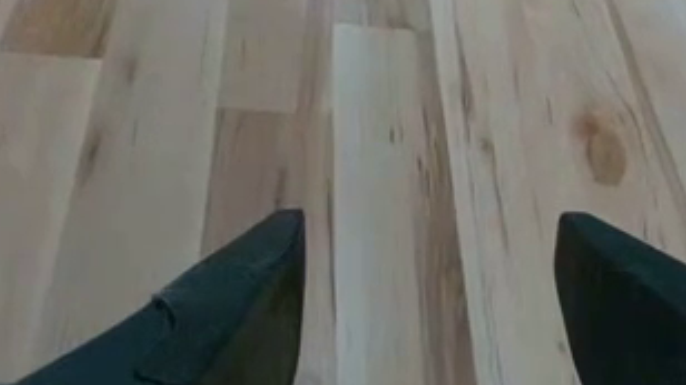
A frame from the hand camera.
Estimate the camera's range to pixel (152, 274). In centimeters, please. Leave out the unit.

23.8

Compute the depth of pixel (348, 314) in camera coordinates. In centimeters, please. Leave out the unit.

24.0

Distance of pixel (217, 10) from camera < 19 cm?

no

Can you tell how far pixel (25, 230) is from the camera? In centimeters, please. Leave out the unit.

24.0

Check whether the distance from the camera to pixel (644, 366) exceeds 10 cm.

no

